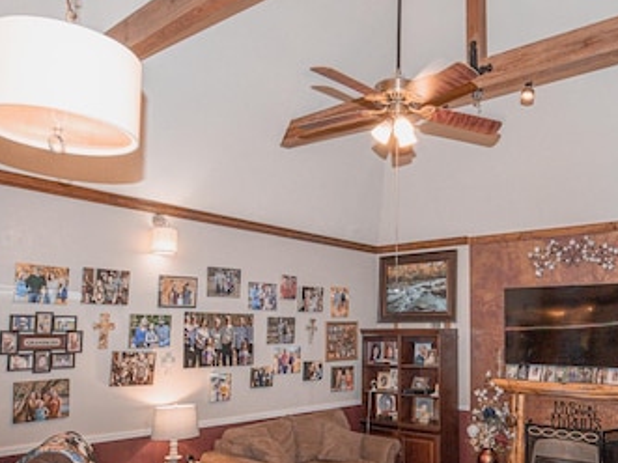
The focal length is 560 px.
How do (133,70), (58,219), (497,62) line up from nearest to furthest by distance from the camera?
(133,70) < (497,62) < (58,219)

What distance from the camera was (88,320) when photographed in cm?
501

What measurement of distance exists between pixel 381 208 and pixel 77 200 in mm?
3511

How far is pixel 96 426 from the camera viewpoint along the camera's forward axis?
4.93 meters

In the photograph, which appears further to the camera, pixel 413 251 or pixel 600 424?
pixel 413 251

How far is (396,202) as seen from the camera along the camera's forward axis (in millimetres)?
7008

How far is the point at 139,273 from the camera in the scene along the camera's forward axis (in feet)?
17.6

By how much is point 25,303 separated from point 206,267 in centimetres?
160

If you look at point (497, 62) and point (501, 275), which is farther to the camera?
point (501, 275)

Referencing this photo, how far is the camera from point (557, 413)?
5475 mm

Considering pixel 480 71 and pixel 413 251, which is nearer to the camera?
pixel 480 71

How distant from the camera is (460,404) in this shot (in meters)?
6.33

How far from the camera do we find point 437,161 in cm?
623

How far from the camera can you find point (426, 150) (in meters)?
6.21

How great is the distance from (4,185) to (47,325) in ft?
3.61

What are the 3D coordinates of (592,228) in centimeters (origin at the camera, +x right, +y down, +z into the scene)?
(304, -4, 551)

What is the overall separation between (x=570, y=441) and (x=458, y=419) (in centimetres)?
150

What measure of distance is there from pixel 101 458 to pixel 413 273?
13.0 ft

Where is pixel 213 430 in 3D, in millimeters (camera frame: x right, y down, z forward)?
(-897, 1987, 5645)

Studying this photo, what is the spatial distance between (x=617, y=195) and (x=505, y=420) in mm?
2716

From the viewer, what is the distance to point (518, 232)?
6.12 meters

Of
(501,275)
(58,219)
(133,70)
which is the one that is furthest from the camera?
(501,275)

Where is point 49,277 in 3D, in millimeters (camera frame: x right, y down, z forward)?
(-1971, 389, 4842)
